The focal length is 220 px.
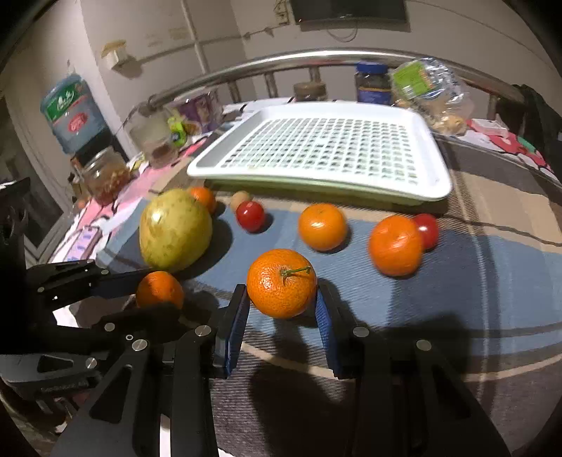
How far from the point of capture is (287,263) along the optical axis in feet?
0.36

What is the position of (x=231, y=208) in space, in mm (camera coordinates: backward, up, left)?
(-228, 28, 52)

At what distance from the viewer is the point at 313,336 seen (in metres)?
0.14

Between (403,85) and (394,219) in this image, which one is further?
(403,85)

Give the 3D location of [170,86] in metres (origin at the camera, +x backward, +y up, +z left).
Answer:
(-0.866, 0.813, 0.597)

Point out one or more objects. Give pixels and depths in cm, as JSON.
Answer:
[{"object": "metal rail", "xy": [316, 58], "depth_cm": 43.3}, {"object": "green stem", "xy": [296, 271], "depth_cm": 10.6}, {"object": "white perforated tray", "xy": [323, 148], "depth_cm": 27.7}, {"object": "bagged snack", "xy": [429, 91], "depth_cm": 25.7}, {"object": "jar", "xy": [105, 176], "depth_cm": 34.7}, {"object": "small brown fruit", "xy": [240, 198], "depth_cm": 22.1}]

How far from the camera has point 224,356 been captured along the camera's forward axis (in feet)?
0.22

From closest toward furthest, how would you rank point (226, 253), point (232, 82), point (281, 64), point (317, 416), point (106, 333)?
point (106, 333), point (317, 416), point (226, 253), point (281, 64), point (232, 82)

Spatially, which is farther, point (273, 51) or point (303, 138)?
point (273, 51)

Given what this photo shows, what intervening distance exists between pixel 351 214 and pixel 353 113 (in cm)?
24.6

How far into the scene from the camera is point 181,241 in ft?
0.54

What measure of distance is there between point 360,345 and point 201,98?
520 mm

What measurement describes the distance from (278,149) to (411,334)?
0.909 feet

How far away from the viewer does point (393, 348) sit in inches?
2.61

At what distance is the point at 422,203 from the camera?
18.7 centimetres

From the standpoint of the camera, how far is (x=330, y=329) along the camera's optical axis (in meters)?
0.08

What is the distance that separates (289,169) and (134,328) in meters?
0.19

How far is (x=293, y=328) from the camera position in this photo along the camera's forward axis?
0.470 feet
